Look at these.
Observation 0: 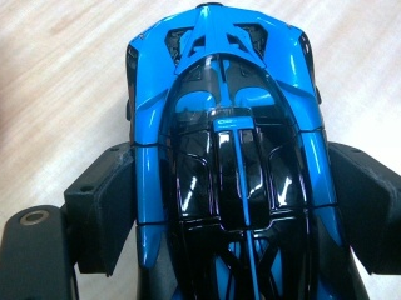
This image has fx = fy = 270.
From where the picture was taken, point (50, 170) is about 15.7 cm away.
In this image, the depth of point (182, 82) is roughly 8.9 cm.
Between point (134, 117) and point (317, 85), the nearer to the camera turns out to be point (134, 117).
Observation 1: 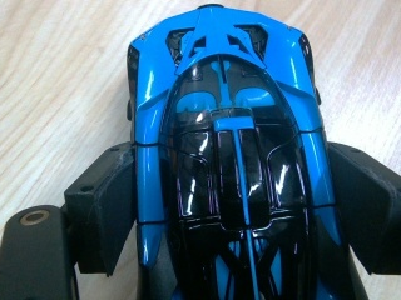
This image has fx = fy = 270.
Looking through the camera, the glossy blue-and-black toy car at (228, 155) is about 7.6 cm away.
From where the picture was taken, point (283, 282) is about 7.0 cm away.
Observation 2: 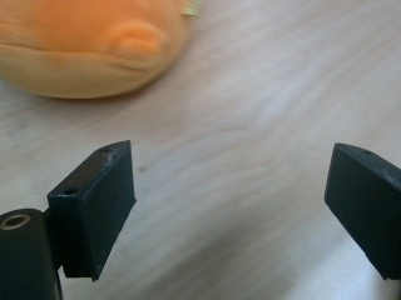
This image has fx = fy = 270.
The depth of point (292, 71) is 17.6 cm.
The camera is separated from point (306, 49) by 18.3 cm.
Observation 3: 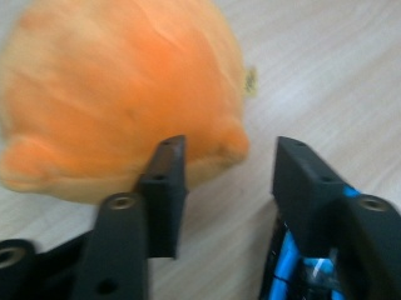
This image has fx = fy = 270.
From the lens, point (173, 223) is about 8.0 cm away.
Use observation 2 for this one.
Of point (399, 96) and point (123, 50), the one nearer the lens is point (123, 50).
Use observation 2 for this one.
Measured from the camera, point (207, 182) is 15.1 cm away.
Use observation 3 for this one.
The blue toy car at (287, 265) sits 13.4 cm from the camera.
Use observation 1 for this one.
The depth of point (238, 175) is 7.5 cm.
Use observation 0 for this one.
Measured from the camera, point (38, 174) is 15.7 cm away.
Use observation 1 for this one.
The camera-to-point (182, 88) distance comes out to 8.5 cm.
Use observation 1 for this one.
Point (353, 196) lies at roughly 7.4 cm from the camera.
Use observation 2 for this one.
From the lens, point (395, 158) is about 14.8 cm away.
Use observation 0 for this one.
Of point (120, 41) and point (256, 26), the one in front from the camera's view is point (256, 26).
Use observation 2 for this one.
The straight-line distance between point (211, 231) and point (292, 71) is 11.4 cm.
